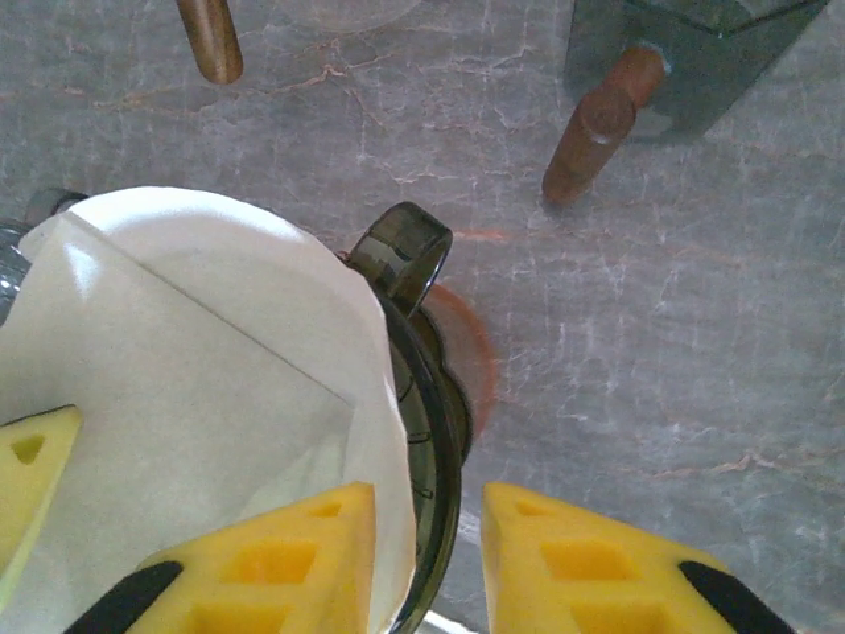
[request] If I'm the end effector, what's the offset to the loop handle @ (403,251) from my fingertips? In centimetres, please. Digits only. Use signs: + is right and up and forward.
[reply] [-0.6, 3.4, 4.2]
